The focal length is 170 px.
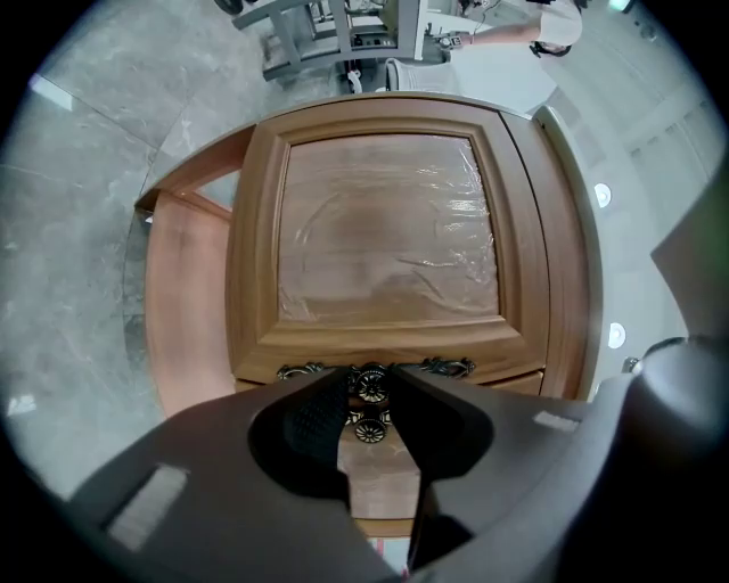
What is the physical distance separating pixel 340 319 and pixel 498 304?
0.391ft

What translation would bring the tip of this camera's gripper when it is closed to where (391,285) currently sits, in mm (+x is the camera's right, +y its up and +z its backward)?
(9, 55, -8)

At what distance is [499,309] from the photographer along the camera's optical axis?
4.38 inches

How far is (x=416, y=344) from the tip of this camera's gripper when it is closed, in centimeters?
3.0

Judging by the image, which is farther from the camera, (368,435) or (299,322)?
(299,322)

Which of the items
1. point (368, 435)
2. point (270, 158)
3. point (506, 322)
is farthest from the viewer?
point (270, 158)

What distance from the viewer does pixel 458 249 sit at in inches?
4.58

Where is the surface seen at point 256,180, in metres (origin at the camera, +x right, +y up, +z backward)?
(-0.102, 0.099, -0.129)

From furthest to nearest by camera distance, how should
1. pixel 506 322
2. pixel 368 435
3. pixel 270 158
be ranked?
pixel 270 158 → pixel 506 322 → pixel 368 435

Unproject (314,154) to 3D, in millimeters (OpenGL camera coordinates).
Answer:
(-46, 119, -129)

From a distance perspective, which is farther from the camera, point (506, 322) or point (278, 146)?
point (278, 146)

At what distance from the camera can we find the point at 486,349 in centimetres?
10.8

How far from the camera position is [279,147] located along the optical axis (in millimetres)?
131

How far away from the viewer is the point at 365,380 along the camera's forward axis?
9.6 cm

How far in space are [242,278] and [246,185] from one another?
0.090 meters

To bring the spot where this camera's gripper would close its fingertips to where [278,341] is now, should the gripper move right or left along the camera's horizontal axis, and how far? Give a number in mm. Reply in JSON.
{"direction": "left", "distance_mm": 74}

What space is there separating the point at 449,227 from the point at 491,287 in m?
0.056

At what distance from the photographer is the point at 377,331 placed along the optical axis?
0.379ft

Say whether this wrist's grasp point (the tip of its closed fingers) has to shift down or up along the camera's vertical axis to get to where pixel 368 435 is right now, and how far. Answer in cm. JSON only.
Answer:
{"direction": "down", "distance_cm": 3.9}

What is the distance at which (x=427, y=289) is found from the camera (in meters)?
0.116

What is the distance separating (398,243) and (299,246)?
7.4 centimetres

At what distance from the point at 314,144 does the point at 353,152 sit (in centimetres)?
4.1

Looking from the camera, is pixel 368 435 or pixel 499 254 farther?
pixel 499 254

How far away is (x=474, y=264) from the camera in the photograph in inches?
4.53

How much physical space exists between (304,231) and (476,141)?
180mm

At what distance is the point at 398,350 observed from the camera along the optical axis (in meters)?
0.112

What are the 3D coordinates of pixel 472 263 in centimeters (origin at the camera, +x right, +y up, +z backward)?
(7.8, 1.7, -11.5)
